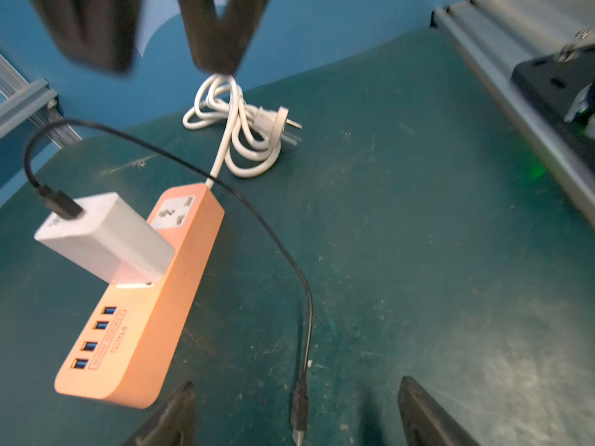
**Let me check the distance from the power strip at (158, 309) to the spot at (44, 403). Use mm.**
approx 106 mm

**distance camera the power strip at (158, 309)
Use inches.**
Estimated at 5.8 in.

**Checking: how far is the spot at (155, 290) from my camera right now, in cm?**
Depth: 15.3 cm.

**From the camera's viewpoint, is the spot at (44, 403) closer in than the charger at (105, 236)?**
No.

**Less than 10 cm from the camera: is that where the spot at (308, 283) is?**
No.

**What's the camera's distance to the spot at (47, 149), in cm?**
It's 46.8 cm away.

